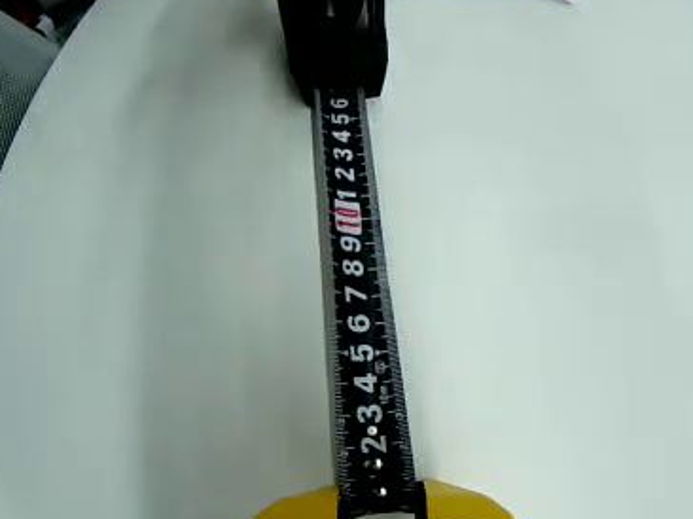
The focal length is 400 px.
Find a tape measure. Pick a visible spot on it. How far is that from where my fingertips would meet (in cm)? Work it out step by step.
Where the fingertips would meet: at (397, 484), depth ~ 12.5 cm
Tape measure: at (373, 461), depth ~ 11.7 cm
Ahead = object depth - fingertip depth = 11.7 - 12.5 = -0.8 cm
Right of the fingertips ~ -0.8 cm
Down from the fingertips ~ -1.3 cm
Straight-line distance = sqrt(ahead**2 + right**2 + down**2) = sqrt((-0.8)**2 + (-0.8)**2 + (-1.3)**2) = 1.7 cm
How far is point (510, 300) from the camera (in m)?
0.14
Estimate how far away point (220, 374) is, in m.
0.14
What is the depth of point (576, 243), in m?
0.15
